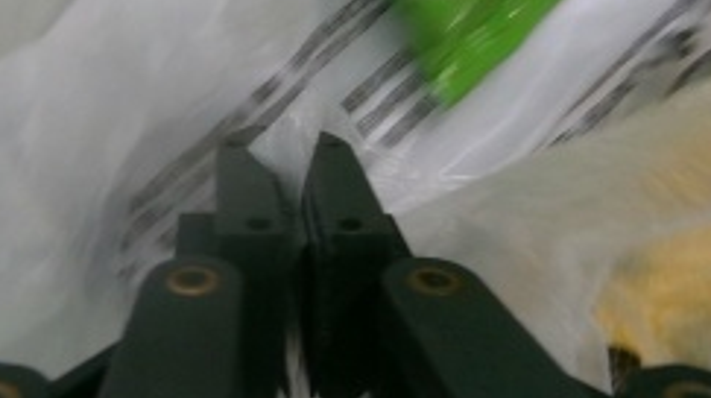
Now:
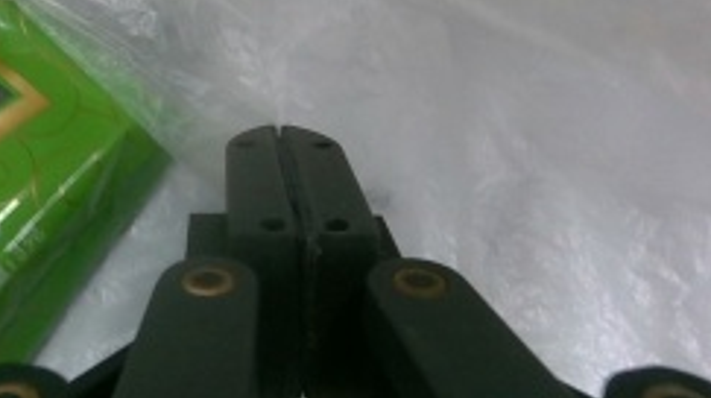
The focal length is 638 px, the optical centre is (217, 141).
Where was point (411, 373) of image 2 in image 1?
on the gripper
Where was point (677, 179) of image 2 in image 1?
out of view
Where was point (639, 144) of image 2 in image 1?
out of view
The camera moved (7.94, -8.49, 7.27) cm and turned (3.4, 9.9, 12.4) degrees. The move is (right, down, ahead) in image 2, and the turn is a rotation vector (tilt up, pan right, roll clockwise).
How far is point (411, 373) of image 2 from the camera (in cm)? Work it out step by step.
Same point in image 1: it moves with the camera, so can't triangulate
Estimated depth ≈ 6.0 cm
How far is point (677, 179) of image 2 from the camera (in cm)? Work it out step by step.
Same point in image 1: out of view, so can't triangulate
Estimated depth ≈ 12.4 cm
